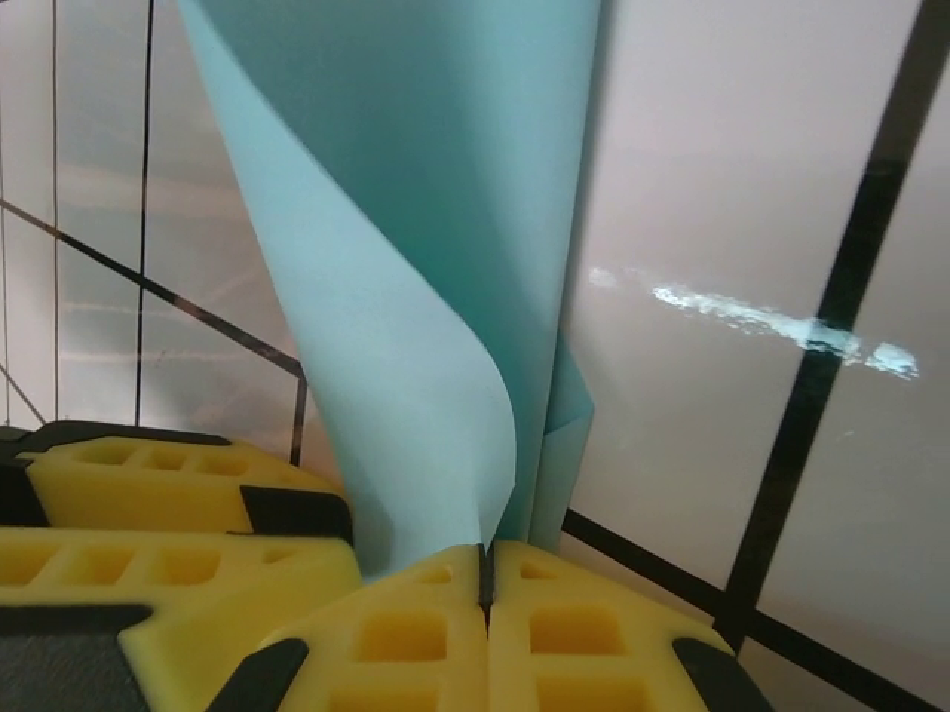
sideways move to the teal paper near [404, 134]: 14 millimetres to the left.
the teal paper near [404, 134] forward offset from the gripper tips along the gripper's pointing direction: 37 millimetres.
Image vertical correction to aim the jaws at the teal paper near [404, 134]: Up.
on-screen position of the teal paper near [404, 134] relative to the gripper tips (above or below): Above.
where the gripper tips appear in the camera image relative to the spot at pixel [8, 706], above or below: Above.
